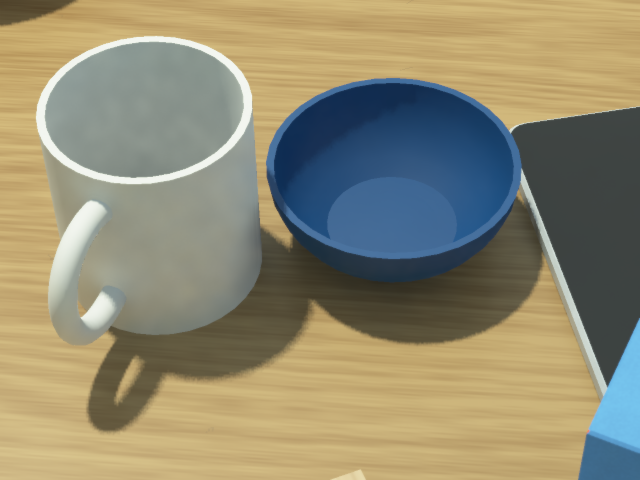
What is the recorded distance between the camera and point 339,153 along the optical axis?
0.65m

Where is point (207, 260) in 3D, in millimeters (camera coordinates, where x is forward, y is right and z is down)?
(584, -41, 7)

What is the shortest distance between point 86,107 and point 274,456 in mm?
151

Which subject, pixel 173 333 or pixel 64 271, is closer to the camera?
pixel 64 271

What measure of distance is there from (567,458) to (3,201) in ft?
0.83

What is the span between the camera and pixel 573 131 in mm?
665

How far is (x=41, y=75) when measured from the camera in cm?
70.6

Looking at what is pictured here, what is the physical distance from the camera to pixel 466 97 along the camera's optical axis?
25.08 inches

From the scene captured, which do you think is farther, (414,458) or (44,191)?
(44,191)

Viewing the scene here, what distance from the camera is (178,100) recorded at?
2.022ft

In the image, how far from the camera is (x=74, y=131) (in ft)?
1.99

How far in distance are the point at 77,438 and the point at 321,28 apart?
24.1 centimetres

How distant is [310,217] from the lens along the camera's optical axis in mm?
633

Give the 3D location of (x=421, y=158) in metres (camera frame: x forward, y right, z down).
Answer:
(0.653, 0.041, -0.033)

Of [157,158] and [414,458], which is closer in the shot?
[414,458]

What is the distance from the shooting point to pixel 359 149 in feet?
2.14

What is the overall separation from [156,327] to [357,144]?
117mm
